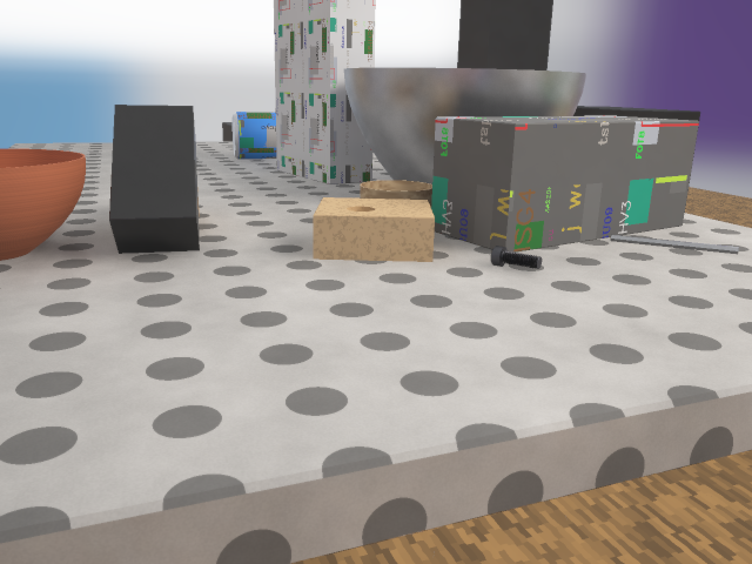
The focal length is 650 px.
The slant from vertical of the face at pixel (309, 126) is 0°.
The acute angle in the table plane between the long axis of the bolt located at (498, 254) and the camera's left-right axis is 34°.
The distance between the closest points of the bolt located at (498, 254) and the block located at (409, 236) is 35mm.
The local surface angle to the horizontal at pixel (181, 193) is 43°.
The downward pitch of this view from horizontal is 17°.
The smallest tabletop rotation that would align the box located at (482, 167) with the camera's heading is 57°.
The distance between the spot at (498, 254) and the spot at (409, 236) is 56mm.
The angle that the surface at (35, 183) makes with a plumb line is 9°.
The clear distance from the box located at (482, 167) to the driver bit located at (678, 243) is 6mm.
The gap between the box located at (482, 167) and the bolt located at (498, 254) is 24mm.
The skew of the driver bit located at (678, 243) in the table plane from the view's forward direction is 67°.
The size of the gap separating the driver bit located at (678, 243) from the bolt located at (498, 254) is 112mm.
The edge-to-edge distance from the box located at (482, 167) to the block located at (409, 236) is 19mm.
